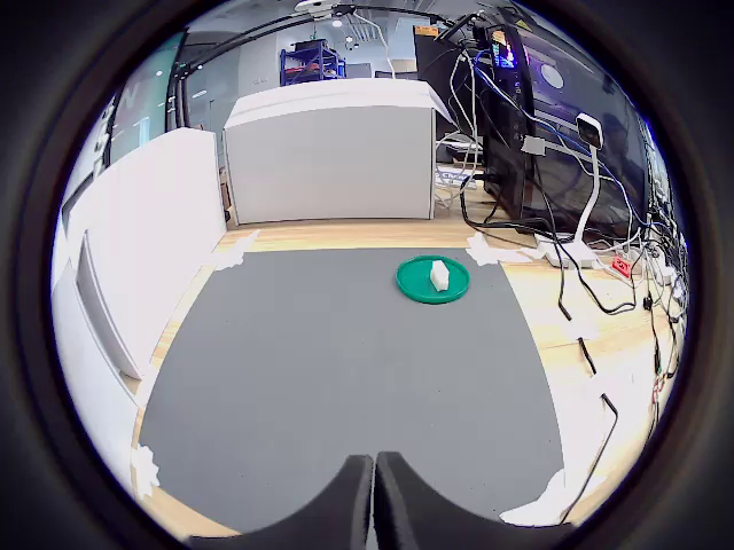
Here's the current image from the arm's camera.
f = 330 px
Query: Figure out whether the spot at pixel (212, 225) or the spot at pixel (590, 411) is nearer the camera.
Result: The spot at pixel (590, 411).
